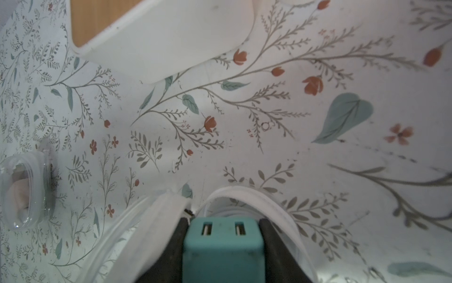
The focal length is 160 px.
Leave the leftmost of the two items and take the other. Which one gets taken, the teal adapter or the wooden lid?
The teal adapter
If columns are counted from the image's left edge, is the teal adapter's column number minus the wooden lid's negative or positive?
Positive
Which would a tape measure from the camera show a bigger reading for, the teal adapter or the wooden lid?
The wooden lid
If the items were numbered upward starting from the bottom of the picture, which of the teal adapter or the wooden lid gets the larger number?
The wooden lid
